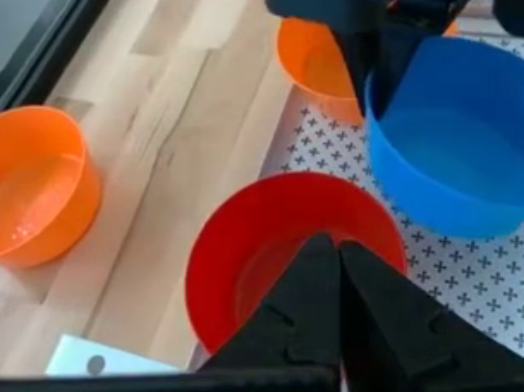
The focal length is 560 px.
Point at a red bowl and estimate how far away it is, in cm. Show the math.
Pixel: (296, 205)
Edges: (185, 288), (382, 205)
Span in the image = sqrt((382 - 185)^2 + (288 - 205)^2) = 214 px
True span ≈ 11.6 cm
Depth = focal length * true span / span in the image = 560 * 11.6 / 214 = 30.4 cm
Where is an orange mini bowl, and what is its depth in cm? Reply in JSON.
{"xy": [14, 184], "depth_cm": 42.3}
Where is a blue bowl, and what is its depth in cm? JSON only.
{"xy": [483, 145], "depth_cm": 31.9}
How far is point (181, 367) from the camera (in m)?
0.328
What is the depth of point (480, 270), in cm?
31.9
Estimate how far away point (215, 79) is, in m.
0.442
